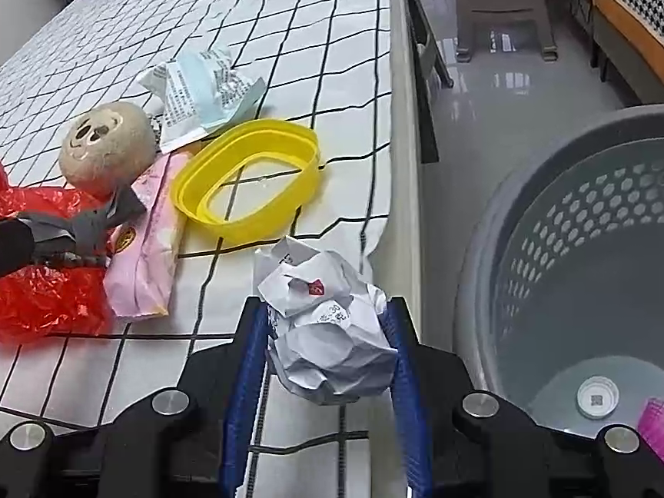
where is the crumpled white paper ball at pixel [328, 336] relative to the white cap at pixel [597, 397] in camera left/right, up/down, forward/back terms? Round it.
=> left: 25 cm; up: 14 cm; back: 24 cm
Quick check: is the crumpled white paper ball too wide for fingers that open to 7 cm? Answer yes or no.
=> no
